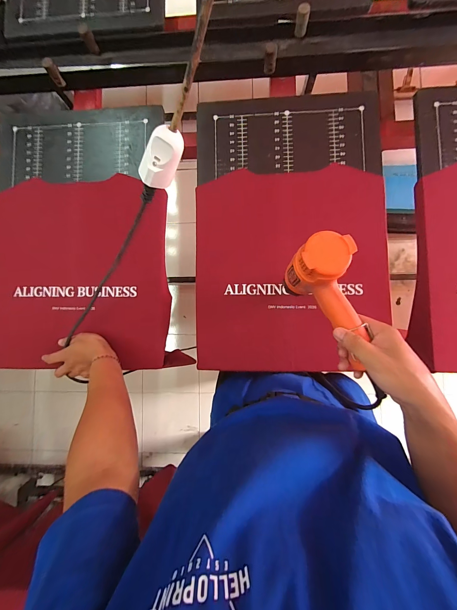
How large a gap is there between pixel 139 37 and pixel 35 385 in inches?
71.39

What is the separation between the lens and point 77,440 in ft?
1.229

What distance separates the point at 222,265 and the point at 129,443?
36.0 centimetres

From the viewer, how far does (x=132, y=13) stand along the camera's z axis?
0.572 meters

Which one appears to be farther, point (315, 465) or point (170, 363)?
point (170, 363)

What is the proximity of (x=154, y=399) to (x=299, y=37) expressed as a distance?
1611 mm

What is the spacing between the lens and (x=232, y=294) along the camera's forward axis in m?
0.571

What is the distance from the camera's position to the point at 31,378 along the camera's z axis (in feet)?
5.315

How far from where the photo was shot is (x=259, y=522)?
0.246 metres

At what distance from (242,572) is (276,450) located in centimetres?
11.9

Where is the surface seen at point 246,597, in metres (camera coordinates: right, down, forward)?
(0.012, 0.194, 0.194)

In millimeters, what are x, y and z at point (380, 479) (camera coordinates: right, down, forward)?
(163, 182, 301)

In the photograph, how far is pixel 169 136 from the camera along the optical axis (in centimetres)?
27.0

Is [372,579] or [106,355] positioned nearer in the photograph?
[372,579]

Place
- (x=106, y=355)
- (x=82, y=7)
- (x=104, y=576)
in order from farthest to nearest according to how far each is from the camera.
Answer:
(x=82, y=7) > (x=106, y=355) > (x=104, y=576)

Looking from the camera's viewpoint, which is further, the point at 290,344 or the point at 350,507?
the point at 290,344

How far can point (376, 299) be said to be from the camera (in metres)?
0.546

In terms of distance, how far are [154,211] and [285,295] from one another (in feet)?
1.082

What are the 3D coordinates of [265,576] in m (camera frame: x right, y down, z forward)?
(0.026, 0.190, 0.204)

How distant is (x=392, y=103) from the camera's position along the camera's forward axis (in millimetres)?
654

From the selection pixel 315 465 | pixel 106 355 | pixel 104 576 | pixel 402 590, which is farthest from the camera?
pixel 106 355

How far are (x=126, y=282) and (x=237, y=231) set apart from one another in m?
0.266

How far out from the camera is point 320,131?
554mm
